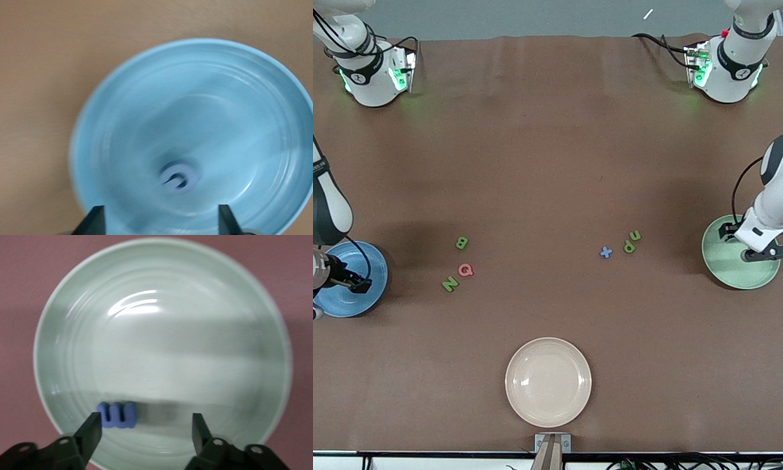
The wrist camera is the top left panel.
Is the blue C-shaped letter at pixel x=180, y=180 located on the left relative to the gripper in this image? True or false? false
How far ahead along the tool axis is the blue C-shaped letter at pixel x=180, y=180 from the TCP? 26 mm
